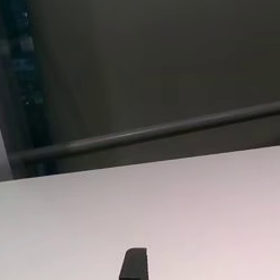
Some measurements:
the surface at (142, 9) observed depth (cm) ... 82
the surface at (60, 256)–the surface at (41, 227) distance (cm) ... 6
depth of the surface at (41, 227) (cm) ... 41
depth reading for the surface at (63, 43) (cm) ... 82
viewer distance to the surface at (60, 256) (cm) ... 37
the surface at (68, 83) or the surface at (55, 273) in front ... surface at (55, 273)
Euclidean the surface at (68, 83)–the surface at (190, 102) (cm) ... 24
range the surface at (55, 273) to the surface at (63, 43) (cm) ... 55
